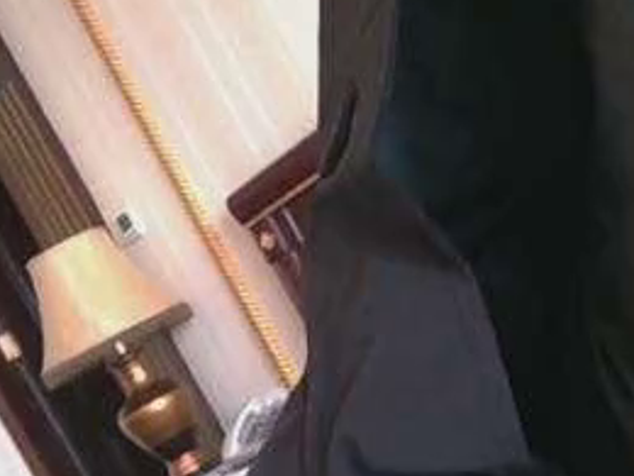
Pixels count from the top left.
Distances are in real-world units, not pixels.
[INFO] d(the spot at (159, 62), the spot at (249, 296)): 0.65 m
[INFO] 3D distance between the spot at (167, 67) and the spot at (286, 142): 0.41 m
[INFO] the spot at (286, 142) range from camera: 2.36 m
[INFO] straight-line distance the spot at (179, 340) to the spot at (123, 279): 0.38 m
